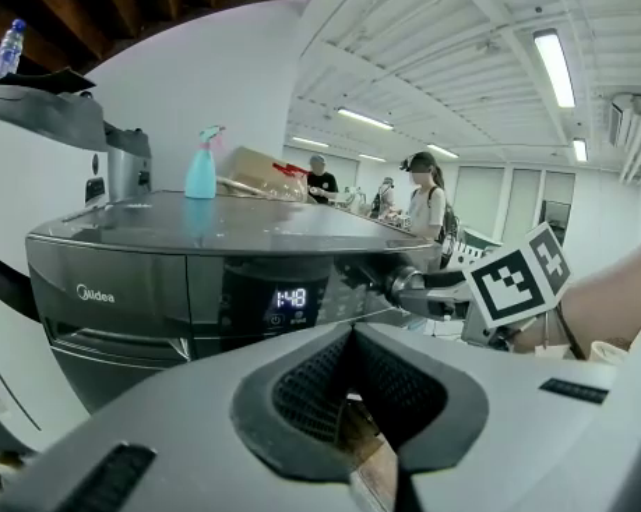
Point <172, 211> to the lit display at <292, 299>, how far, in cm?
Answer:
About 26.7 centimetres.
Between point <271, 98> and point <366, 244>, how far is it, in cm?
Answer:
About 200.0 centimetres.
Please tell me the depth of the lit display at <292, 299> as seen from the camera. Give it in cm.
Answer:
About 23.6 centimetres.
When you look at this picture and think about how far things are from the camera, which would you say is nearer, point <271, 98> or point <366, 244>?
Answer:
Point <366, 244>.
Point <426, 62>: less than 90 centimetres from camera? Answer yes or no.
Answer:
No.
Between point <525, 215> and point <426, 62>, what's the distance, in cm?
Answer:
About 427.7 centimetres.
